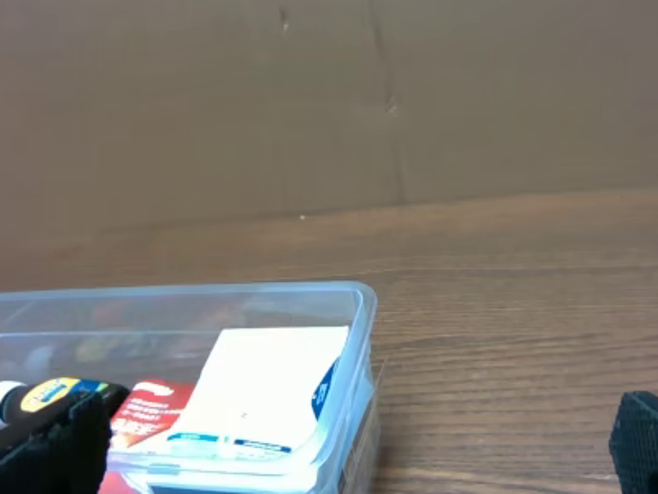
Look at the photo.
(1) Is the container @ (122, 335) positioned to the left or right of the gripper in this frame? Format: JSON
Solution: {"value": "left"}
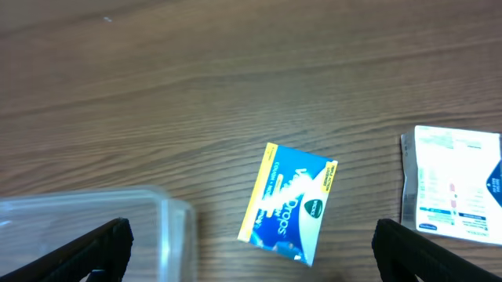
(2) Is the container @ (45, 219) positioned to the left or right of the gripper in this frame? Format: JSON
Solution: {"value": "left"}
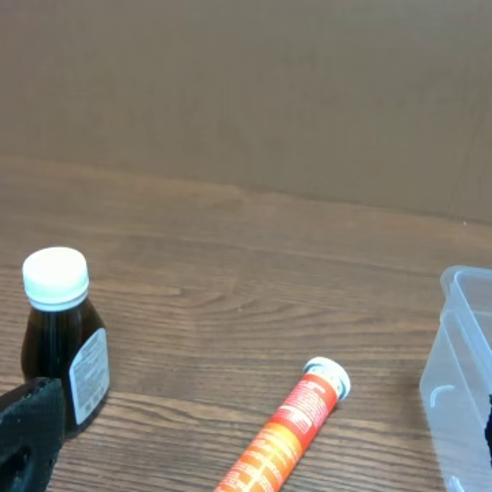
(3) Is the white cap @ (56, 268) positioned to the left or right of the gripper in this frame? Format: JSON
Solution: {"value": "left"}
